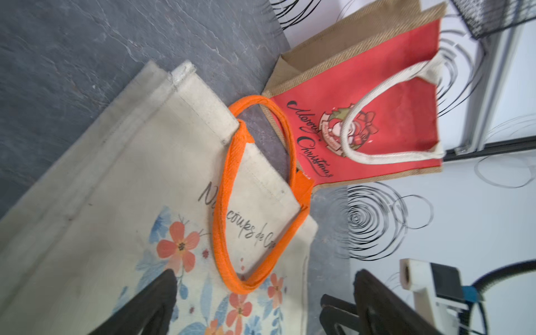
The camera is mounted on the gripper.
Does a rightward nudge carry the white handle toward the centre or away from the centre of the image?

away from the centre

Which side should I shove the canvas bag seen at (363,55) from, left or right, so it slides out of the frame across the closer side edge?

left

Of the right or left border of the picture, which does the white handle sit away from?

left

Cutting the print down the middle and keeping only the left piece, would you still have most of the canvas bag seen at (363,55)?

no

